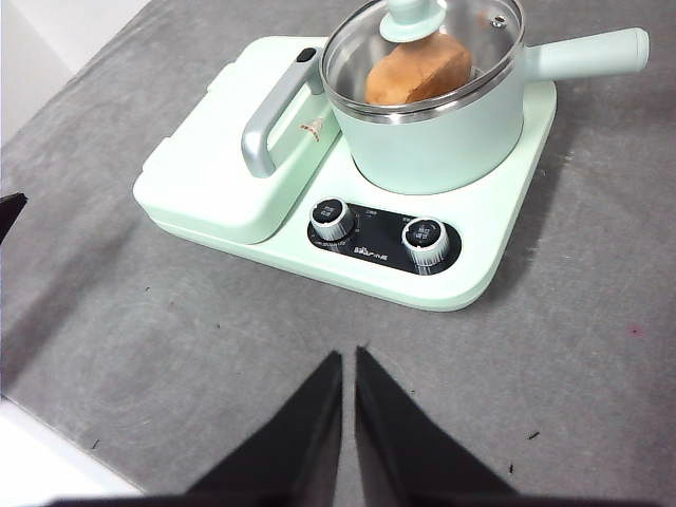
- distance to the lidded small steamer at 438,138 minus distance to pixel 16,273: -239 mm
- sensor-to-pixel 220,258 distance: 502 mm
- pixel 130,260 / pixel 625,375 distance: 491 mm
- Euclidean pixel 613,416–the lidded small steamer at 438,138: 223 mm
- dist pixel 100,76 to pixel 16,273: 411 mm
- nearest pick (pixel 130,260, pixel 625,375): pixel 625,375
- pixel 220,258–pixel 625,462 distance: 390 mm
